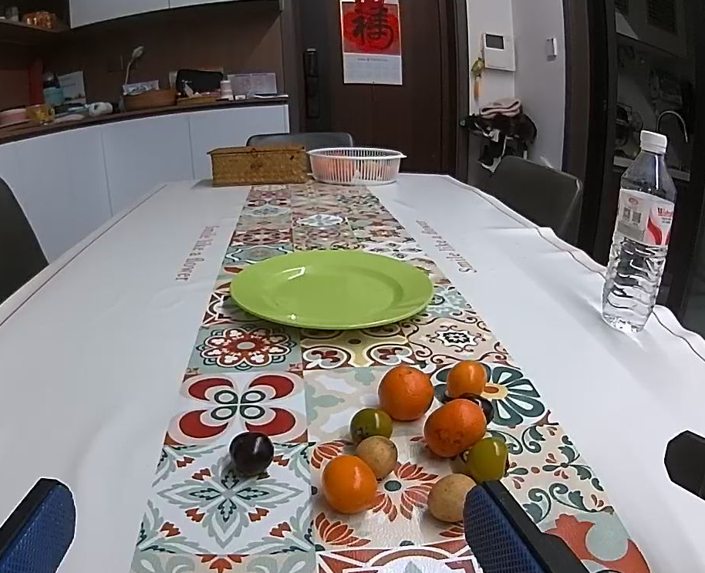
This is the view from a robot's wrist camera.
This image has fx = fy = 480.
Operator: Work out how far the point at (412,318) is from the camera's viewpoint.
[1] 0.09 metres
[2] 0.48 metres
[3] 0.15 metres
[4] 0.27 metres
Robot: 2
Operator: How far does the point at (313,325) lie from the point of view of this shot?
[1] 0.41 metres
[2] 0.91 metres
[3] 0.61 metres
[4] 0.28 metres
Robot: 1
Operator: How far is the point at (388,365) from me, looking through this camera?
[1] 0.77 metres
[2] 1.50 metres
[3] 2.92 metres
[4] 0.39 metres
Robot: 4
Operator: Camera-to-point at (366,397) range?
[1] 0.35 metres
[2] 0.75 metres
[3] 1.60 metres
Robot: 1
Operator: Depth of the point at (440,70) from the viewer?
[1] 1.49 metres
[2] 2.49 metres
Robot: 2
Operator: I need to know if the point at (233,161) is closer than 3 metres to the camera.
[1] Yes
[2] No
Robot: 1
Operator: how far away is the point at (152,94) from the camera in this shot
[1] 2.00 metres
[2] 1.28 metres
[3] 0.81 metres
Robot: 1
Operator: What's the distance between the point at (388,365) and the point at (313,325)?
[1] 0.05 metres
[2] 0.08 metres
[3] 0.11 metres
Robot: 2
